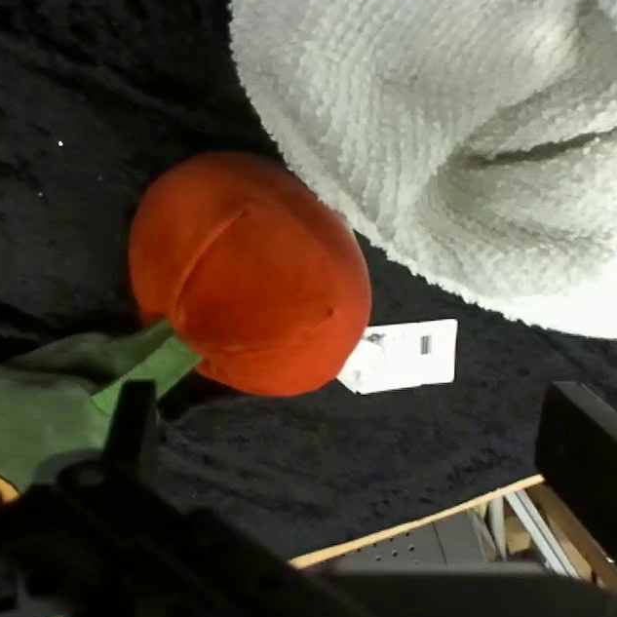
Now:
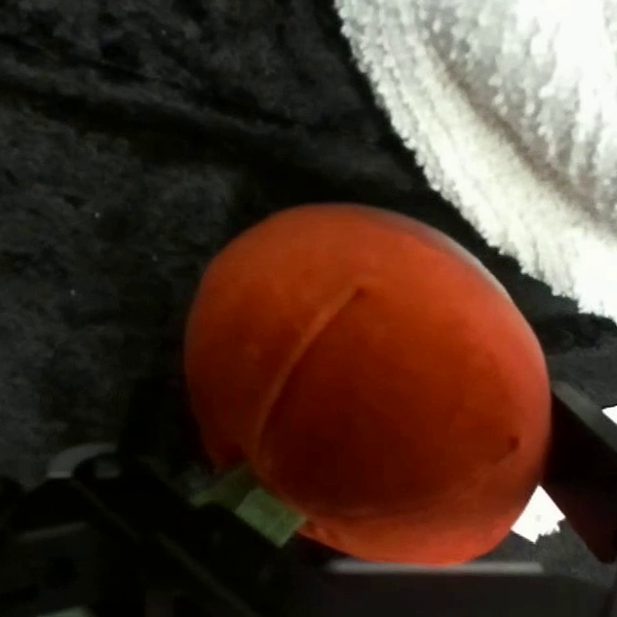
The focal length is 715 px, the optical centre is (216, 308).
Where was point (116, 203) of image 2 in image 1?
[72, 135]
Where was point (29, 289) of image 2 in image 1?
[6, 185]
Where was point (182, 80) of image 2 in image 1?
[126, 58]
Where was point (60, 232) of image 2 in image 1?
[31, 149]
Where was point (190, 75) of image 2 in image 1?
[132, 56]
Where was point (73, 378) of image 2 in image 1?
[32, 249]
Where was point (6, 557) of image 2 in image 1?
on the gripper
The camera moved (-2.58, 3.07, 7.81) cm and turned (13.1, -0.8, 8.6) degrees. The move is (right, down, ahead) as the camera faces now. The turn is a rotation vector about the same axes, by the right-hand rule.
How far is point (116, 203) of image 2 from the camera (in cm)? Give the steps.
In image 1: (72, 135)
Lens distortion: small
With the camera's turn undone = (72, 135) rotated by (-13.1, 0.8, -8.6) degrees = (74, 323)
Disparity in y = 323 - 203 = 120 px
Pixels from centre = 323 - 308 = 15 px
Depth = (focal length * move down - pixels from centre * move ahead) / disparity = (715 * 3.07 - 15 * 7.81) / 120 = (2195.05 - 117.15) / 120 = 2077.9 / 120 = 17.3 cm
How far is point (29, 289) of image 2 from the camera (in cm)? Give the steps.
In image 1: (6, 185)
Lens distortion: small
With the camera's turn undone = (6, 185) rotated by (-13.1, 0.8, -8.6) degrees = (15, 381)
Disparity in y = 381 - 289 = 92 px
Pixels from centre = 381 - 308 = 73 px
Depth = (focal length * move down - pixels from centre * move ahead) / disparity = (715 * 3.07 - 73 * 7.81) / 92 = (2195.05 - 570.13) / 92 = 1624.92 / 92 = 17.7 cm
